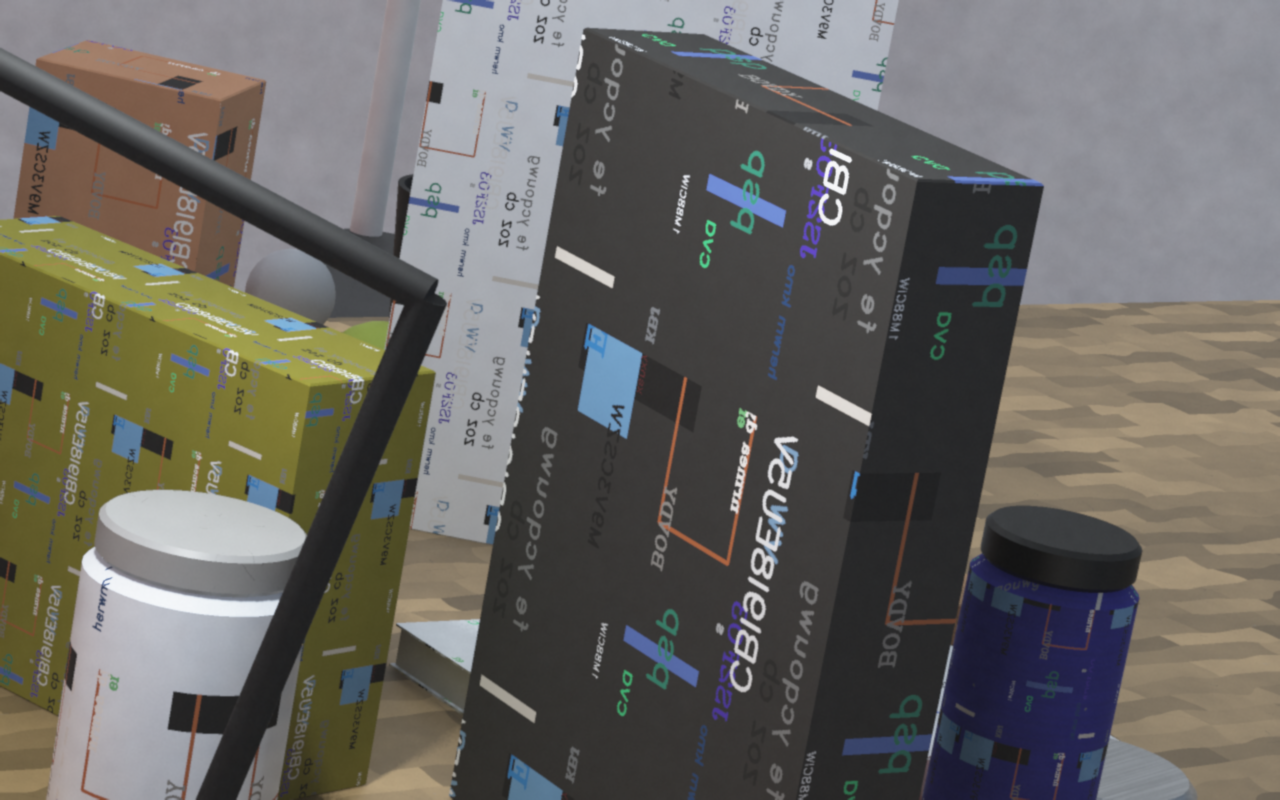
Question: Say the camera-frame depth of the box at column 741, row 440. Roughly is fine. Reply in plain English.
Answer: Along the camera's viewing axis, the box at column 741, row 440 is 155 cm out.

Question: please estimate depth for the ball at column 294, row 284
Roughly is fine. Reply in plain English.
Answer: The depth of the ball at column 294, row 284 is 229 cm.

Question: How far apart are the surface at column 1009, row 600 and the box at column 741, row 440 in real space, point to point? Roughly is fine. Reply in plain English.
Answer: In the real scene, the surface at column 1009, row 600 and the box at column 741, row 440 are separated by 15 cm, point to point.

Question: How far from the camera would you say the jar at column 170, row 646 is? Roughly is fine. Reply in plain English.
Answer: The range from the camera to the jar at column 170, row 646 is 153 cm.

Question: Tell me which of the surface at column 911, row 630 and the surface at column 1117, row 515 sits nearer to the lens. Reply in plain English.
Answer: Of the surface at column 911, row 630 and the surface at column 1117, row 515, nearest the camera position is the surface at column 911, row 630.

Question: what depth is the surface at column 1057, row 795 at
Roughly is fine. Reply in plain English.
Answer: The range from the camera to the surface at column 1057, row 795 is 167 cm.

